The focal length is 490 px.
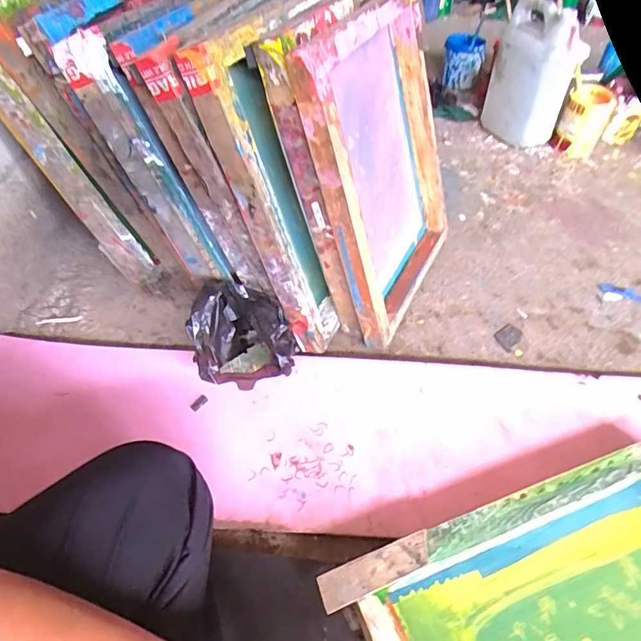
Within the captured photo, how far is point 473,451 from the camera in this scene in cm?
67.4

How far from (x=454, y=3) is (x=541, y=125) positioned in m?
0.983

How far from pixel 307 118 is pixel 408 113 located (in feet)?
1.050

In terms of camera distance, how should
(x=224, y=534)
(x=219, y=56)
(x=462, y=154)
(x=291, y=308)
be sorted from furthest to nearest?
1. (x=462, y=154)
2. (x=291, y=308)
3. (x=224, y=534)
4. (x=219, y=56)

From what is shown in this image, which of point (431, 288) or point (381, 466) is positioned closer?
point (381, 466)

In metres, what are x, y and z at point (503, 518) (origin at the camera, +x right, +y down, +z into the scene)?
(0.214, 0.231, 0.577)

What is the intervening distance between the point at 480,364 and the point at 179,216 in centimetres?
51.4

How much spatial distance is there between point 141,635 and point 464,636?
344 millimetres

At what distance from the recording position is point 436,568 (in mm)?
573

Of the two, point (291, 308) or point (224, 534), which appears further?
point (291, 308)

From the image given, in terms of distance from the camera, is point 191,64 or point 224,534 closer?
point 191,64

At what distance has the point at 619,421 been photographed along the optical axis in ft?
2.308

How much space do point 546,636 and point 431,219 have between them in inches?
26.86

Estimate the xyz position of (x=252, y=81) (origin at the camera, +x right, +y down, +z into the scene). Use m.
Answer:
(-0.085, -0.302, 0.622)

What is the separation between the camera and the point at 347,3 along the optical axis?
25.76 inches

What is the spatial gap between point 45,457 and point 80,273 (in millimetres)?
357

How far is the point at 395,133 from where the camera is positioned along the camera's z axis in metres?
0.804

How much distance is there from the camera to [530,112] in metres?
1.160

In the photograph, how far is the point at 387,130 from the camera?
0.778 meters

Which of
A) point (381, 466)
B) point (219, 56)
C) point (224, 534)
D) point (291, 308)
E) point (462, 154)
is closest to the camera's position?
point (219, 56)

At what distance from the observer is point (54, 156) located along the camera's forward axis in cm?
67.3

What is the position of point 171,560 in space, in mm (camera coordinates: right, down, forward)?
(-136, 219, 450)

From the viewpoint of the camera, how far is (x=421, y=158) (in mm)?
882
